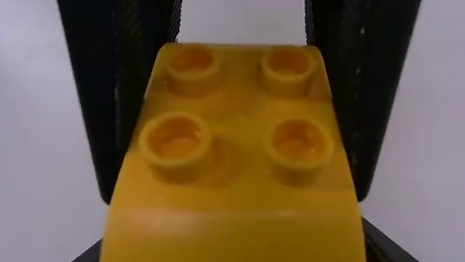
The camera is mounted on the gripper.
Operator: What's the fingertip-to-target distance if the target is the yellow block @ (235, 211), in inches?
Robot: About 1.7 inches
